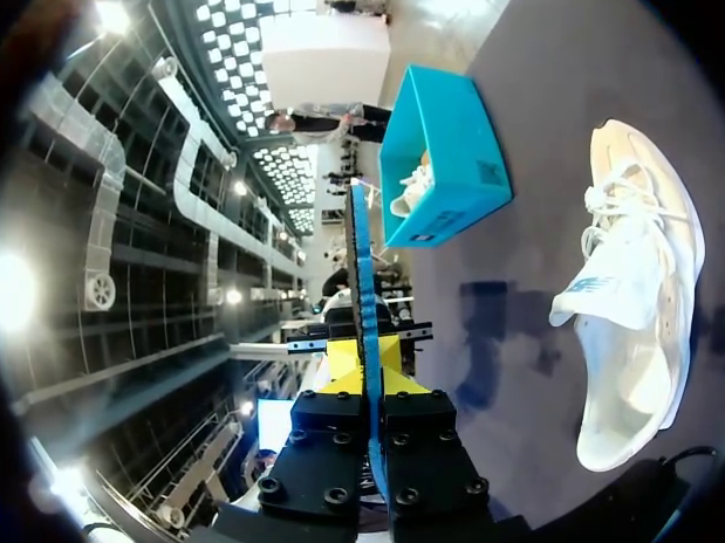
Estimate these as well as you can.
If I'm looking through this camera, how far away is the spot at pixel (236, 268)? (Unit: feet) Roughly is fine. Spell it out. Twenty-two feet
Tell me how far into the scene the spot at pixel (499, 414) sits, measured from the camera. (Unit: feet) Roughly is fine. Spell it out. One foot
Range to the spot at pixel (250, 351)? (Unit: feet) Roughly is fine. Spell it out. Twenty feet
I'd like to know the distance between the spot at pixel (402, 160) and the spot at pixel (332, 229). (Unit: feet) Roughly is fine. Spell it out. Twenty-two feet
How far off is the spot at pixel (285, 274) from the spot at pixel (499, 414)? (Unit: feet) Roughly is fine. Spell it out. Twenty-six feet
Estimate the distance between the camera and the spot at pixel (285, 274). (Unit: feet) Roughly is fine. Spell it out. Twenty-six feet
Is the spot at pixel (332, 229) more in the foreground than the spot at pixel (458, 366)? No
